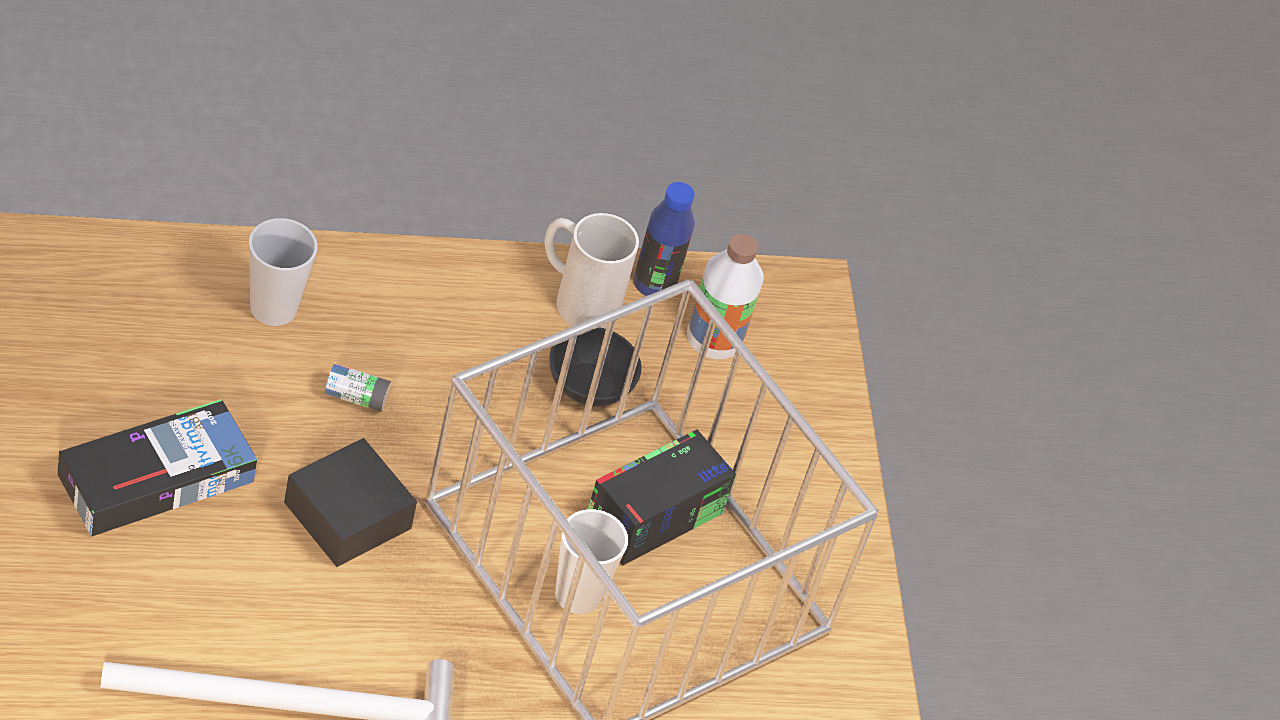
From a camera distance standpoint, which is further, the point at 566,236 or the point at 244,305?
the point at 566,236

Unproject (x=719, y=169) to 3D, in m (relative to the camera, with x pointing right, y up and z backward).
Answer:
(0.119, 0.285, -4.997)

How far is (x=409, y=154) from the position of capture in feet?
16.084

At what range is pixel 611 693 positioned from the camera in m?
3.160

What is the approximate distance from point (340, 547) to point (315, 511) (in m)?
0.045

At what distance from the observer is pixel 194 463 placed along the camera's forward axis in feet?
10.811

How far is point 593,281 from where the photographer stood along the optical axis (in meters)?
3.486

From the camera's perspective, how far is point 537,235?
4.848m

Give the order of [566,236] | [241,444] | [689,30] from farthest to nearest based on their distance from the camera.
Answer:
[689,30] > [566,236] > [241,444]

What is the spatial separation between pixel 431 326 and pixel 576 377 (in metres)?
0.162

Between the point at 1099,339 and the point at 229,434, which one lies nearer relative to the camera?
the point at 229,434

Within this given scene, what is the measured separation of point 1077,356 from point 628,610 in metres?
1.947

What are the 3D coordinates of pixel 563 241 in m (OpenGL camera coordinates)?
(-0.111, 0.172, -4.850)

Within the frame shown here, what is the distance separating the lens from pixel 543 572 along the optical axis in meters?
3.195

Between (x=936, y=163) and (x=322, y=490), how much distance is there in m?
1.998

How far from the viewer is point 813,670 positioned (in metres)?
3.323

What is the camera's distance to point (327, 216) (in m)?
4.798

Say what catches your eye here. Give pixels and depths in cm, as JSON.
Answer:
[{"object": "cup", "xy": [279, 269], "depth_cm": 339.0}]
